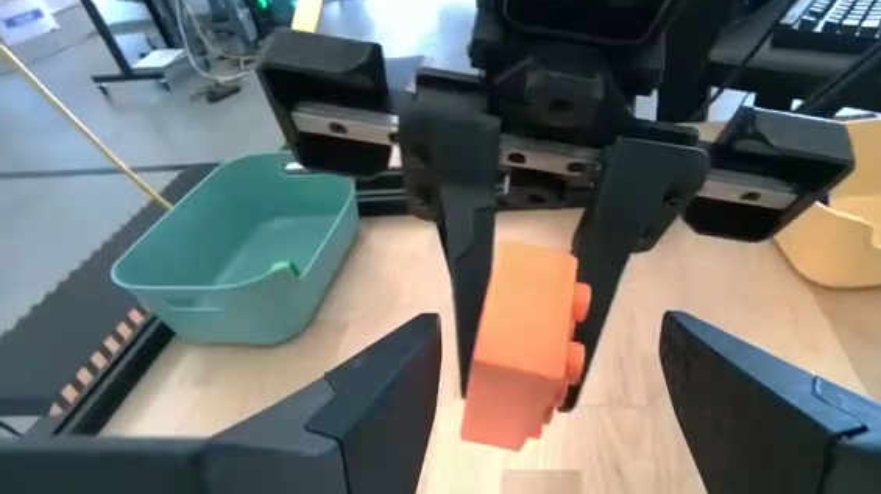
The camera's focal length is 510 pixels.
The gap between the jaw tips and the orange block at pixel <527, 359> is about 8 millimetres.
